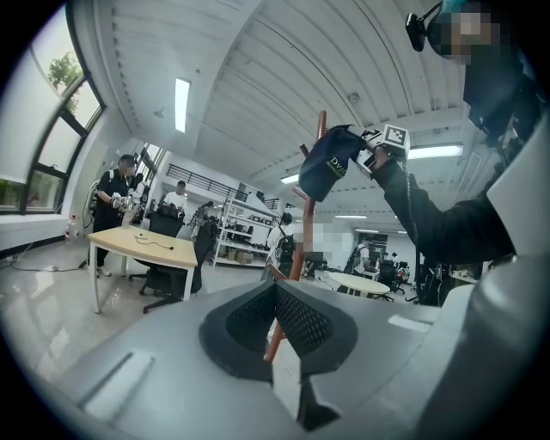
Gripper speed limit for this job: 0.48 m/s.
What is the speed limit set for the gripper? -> 0.48 m/s
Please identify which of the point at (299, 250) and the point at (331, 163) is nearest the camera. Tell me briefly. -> The point at (331, 163).
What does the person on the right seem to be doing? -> Hanging or removing a dark cloth item on a wooden stand
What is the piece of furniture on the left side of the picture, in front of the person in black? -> It is a light wood-topped table with pale legs.
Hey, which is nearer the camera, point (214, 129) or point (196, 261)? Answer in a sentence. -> The closer one is point (196, 261).
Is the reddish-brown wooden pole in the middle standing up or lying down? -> Standing upright
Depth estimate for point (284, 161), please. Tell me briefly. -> Looks like 281.8 centimeters.
